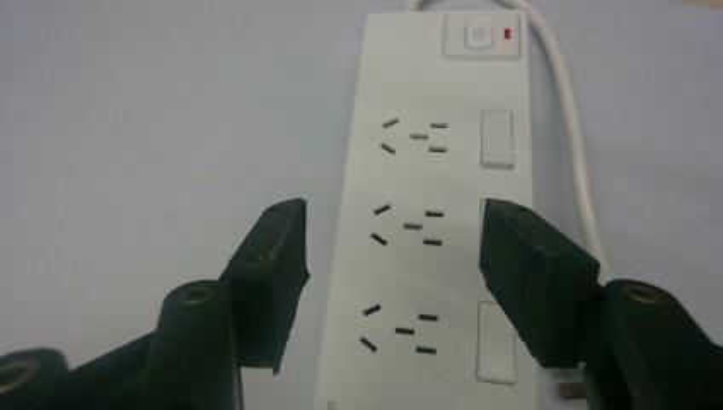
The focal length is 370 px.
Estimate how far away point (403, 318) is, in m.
0.15
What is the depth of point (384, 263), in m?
0.16
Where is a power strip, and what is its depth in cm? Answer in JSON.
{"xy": [423, 349], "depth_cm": 14.6}
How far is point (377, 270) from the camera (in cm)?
15.9
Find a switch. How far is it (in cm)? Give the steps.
Position in the image: (498, 147)
Edge pixels: (483, 140), (512, 140)
Size in the image = 512 - 483 = 29 px
Real size ~ 1.3 cm
Depth = focal length * real size / size in the image = 370 * 1.3 / 29 = 16.6 cm
